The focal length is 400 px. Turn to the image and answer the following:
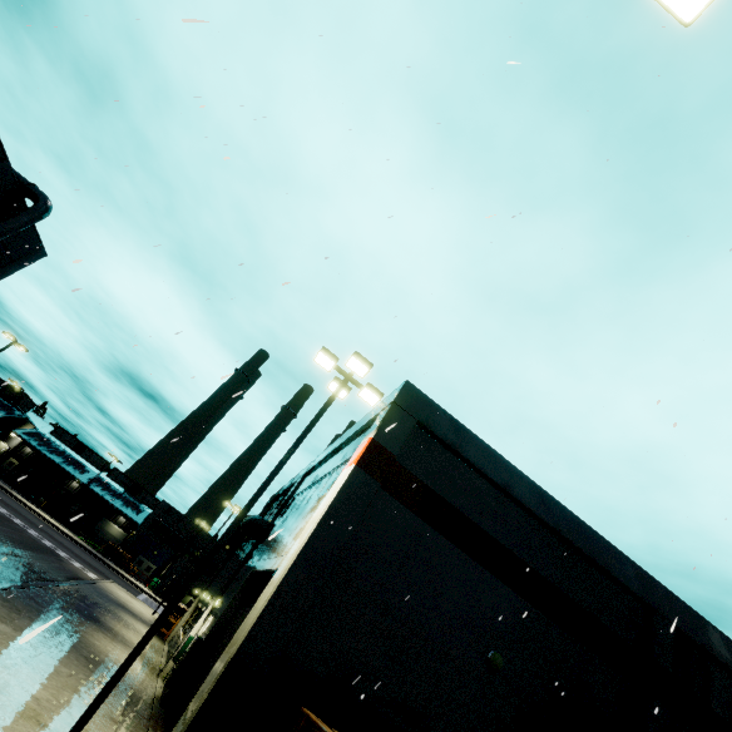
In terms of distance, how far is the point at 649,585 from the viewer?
13315 millimetres

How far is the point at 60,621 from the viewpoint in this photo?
13.4m

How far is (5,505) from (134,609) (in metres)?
17.9

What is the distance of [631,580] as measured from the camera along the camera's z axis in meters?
13.1

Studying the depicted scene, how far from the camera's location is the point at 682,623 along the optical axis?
13.1 m

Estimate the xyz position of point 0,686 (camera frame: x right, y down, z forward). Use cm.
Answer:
(-669, 588, 721)

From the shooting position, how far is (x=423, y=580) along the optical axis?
1069 cm

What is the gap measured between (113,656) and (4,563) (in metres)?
7.33

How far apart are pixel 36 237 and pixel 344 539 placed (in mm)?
34881

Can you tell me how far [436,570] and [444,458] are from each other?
10.8ft

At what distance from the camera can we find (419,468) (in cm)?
1218

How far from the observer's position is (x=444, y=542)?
11427 millimetres

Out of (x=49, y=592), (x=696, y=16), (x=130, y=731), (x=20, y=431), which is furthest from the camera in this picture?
(x=20, y=431)

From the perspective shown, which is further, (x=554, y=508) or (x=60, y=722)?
(x=554, y=508)

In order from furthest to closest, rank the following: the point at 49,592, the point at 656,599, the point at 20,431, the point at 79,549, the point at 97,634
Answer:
the point at 20,431 → the point at 79,549 → the point at 49,592 → the point at 97,634 → the point at 656,599

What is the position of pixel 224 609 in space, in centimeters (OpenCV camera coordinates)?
(-506, 881, 1423)

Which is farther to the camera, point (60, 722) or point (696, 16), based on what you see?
point (60, 722)

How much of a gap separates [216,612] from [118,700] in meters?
5.68

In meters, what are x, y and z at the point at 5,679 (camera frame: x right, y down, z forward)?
(-6.88, 6.02, 7.53)

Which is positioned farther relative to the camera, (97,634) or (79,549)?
(79,549)

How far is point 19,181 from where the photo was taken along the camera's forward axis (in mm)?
27725

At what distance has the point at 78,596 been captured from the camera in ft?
62.2

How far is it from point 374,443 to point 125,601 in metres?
28.0
